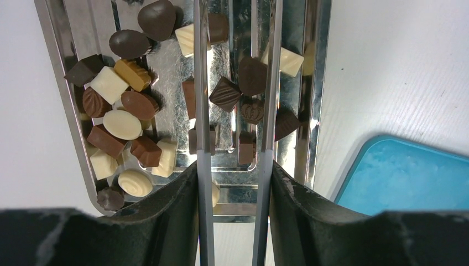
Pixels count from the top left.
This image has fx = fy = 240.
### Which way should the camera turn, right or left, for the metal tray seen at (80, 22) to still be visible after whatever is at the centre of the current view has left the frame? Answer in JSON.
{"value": "left"}

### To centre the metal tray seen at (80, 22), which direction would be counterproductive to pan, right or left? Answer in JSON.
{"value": "right"}

